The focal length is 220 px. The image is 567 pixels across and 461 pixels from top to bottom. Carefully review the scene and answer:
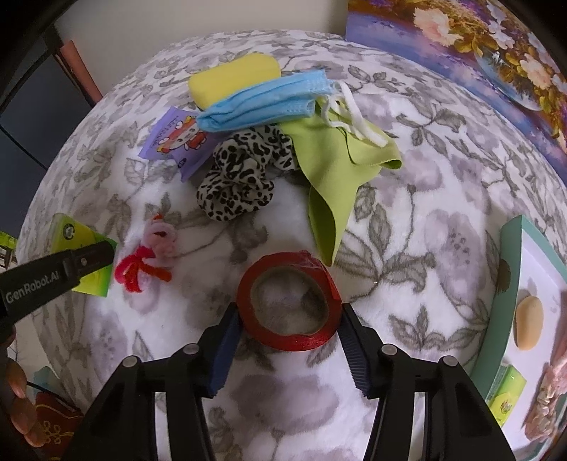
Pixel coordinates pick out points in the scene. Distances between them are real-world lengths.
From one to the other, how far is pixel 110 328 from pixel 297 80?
22.4 centimetres

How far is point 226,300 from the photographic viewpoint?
0.132m

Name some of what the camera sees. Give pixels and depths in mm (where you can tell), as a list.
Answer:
- tray (510,277)
- mask (264,102): 102 mm
- scrunchie (241,177): 118 mm
- small green pack (505,393)
- sponge (232,76): 166 mm
- purple pack (177,140): 142 mm

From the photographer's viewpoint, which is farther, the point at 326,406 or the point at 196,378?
the point at 326,406

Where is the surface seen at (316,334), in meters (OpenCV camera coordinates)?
(0.014, 0.042, 0.102)

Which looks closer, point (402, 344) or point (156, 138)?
point (402, 344)

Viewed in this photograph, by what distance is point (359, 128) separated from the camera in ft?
0.390

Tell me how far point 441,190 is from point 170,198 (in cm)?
22.5

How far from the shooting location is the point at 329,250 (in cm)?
11.9

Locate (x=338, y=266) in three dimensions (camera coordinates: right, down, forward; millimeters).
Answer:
(32, 10, 133)

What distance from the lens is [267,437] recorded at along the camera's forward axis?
103mm

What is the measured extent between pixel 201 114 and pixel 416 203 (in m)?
0.167

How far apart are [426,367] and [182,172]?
190 millimetres

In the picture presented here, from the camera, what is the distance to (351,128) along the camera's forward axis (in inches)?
4.73

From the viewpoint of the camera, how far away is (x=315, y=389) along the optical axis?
0.112 metres

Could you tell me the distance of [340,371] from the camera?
0.114 metres

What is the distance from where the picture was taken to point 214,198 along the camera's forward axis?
5.10 inches

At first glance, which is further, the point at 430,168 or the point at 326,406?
the point at 430,168
